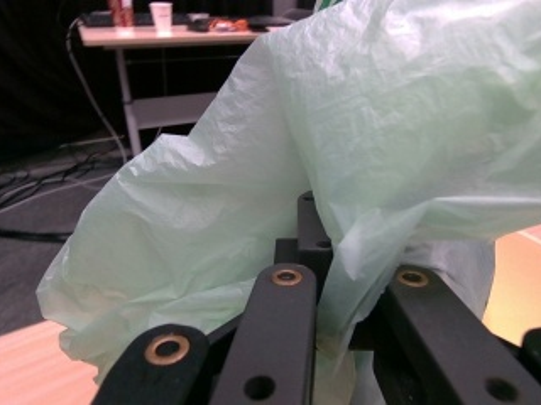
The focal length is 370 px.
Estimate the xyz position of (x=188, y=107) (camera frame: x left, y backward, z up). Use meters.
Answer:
(0.421, -1.933, 0.495)

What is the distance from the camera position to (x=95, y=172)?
195.2cm

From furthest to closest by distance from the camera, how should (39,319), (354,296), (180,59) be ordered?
1. (180,59)
2. (39,319)
3. (354,296)

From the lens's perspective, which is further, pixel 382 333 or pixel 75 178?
pixel 75 178

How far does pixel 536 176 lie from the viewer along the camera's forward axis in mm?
69

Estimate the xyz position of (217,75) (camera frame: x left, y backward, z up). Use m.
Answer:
(0.281, -1.984, 0.682)

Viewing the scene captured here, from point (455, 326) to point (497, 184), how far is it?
1.26 inches

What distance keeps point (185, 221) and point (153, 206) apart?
11 mm

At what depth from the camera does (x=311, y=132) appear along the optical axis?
0.087 metres

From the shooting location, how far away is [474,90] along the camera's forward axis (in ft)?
0.235

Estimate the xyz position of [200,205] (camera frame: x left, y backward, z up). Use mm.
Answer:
(21, -113, -1)

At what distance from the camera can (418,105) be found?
0.249ft

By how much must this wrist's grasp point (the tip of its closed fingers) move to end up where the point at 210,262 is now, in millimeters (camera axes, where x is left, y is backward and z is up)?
(37, -4, -11)

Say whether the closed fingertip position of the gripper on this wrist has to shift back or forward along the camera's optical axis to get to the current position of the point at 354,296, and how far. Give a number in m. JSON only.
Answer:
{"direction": "back", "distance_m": 0.039}

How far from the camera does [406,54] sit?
0.080 meters

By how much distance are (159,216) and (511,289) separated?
1.584 ft

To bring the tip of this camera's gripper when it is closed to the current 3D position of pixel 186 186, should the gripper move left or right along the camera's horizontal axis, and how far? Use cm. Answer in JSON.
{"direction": "left", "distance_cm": 4.3}

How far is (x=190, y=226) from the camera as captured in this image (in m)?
0.113

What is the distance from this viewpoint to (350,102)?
0.083 meters

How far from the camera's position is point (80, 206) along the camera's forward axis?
5.526 ft

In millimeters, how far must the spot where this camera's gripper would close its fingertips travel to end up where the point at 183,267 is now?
47

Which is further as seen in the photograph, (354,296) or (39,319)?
(39,319)

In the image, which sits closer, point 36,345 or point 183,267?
point 183,267

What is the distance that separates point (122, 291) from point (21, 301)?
4.474 feet

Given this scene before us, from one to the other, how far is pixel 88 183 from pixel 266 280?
2.002 metres

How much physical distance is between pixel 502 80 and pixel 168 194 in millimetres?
91

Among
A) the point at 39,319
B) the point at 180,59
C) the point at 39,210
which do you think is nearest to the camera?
the point at 39,319
